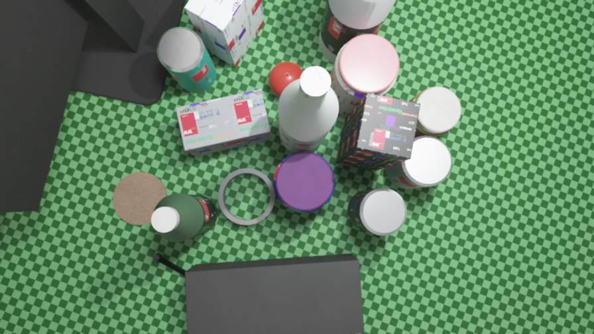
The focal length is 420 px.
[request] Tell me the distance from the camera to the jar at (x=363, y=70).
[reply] 57.0 cm.
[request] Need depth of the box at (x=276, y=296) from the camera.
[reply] 61.3 cm.
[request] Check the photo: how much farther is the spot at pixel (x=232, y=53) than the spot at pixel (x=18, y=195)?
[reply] 13.8 cm.
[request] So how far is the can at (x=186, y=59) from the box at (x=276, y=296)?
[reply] 36.2 cm.
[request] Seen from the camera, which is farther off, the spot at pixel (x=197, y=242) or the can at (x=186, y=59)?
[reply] The spot at pixel (x=197, y=242).
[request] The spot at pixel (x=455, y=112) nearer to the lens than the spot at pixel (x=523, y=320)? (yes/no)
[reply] Yes.
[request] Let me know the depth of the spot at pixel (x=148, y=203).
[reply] 69.1 cm.
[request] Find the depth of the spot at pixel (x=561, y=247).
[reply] 71.1 cm.
